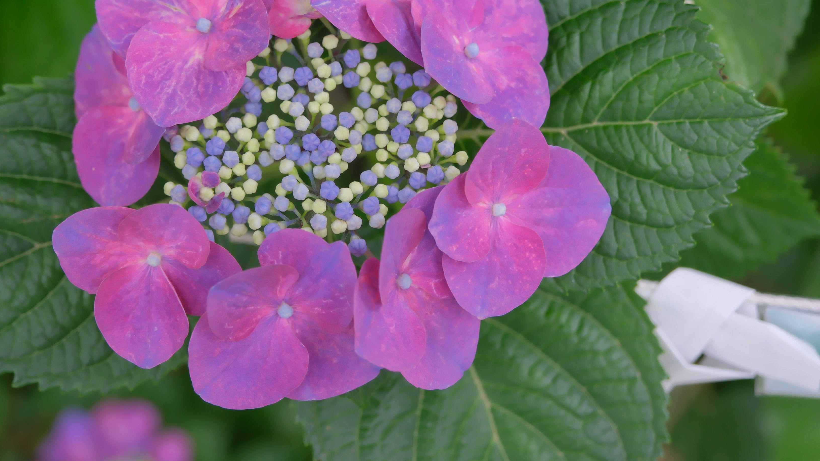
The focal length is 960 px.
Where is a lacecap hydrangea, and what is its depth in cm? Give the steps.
Location: (317, 159)
Edge pixels: (76, 163), (577, 155)
Size in pixels = √((577 − 76)² + (163 − 155)²) = 501 px
Actual size ≈ 12.4 cm
Distance from the camera = focal length × actual size / size in pixels = 960 × 12.4 / 501 = 23.8 cm
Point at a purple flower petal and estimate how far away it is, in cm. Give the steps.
Location: (565, 211)
Edge pixels: (558, 276), (568, 150)
Size in pixels = √((568 − 558)² + (276 − 150)²) = 126 px
Actual size ≈ 3.1 cm
Distance from the camera = focal length × actual size / size in pixels = 960 × 3.1 / 126 = 23.6 cm
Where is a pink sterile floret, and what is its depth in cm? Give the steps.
Location: (413, 306)
Edge pixels: (400, 213), (425, 387)
Size in pixels = √((425 − 400)² + (387 − 213)²) = 176 px
Actual size ≈ 4.2 cm
Distance from the camera = focal length × actual size / size in pixels = 960 × 4.2 / 176 = 22.9 cm
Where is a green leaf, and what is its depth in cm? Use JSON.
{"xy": [640, 114], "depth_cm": 26.3}
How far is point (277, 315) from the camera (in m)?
0.228
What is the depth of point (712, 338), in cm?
28.9
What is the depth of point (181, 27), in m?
0.240
